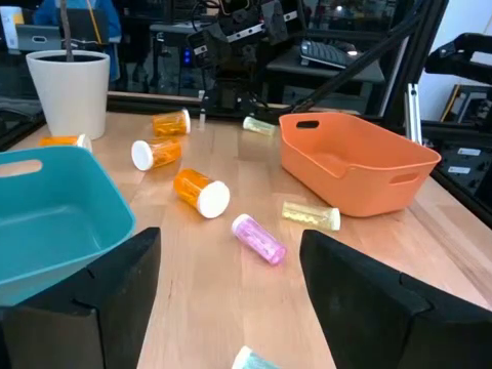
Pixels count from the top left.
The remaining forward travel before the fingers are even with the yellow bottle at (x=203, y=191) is 0.288 metres.
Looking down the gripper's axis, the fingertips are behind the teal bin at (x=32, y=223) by 0.251 metres.
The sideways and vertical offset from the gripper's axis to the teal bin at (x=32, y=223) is 0.210 metres to the left and 0.115 metres down.
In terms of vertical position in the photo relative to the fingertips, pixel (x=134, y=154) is further up.
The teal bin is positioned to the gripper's left.
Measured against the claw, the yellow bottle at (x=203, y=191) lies left.
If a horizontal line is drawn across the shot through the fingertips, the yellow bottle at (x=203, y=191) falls above it.
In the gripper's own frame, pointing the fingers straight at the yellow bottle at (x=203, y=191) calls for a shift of 0.010 metres to the left and 0.088 metres down.
